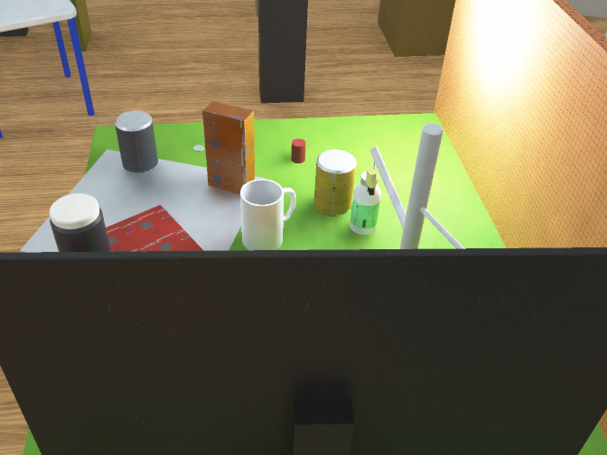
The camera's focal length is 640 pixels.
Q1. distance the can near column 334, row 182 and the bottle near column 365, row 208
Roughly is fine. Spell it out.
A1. Three inches

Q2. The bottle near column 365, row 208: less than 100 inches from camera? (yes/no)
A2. Yes

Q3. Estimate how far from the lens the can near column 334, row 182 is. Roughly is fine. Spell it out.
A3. Forty-six inches

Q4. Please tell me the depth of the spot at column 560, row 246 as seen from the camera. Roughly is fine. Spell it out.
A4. Thirty-nine inches

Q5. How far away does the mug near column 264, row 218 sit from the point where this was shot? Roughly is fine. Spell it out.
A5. Forty-three inches

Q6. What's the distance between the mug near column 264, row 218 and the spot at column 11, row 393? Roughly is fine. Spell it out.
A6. Forty inches

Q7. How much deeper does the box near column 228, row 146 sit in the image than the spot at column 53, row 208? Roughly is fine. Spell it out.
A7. Eight inches

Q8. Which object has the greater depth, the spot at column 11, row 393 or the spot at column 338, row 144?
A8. The spot at column 11, row 393

